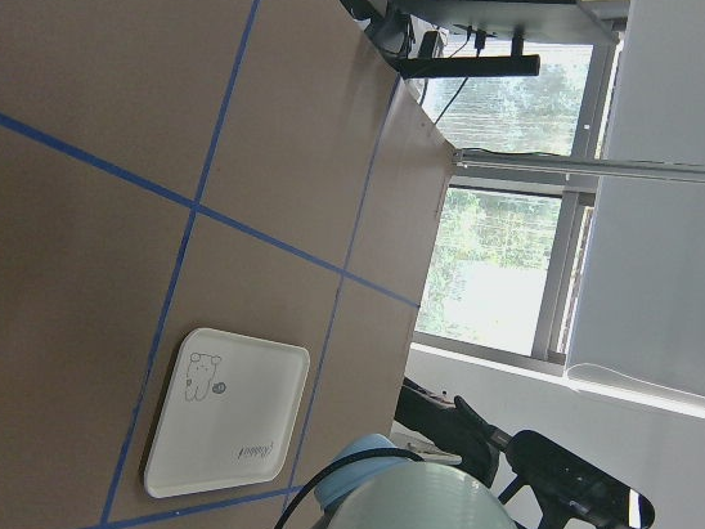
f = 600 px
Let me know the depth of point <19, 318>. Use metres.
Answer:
It's about 0.583 m away.
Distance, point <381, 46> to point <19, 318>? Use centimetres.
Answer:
approx 88.8 cm
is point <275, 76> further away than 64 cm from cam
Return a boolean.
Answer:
true
